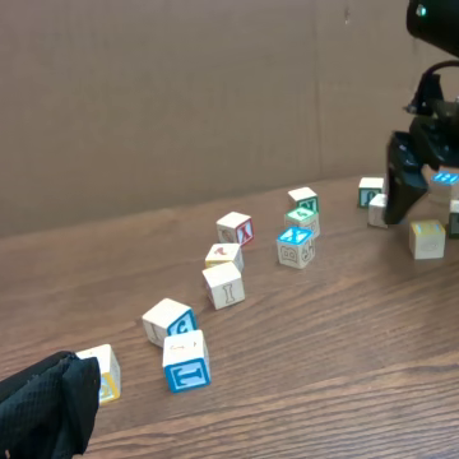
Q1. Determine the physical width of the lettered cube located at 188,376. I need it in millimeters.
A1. Approximately 33 millimeters

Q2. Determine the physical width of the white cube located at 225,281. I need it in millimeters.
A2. Approximately 31 millimeters

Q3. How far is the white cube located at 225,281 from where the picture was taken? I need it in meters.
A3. Approximately 0.38 meters

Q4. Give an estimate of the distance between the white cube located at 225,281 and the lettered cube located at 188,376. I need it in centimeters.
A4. Approximately 10 centimeters

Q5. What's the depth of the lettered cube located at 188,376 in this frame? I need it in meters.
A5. Approximately 0.31 meters

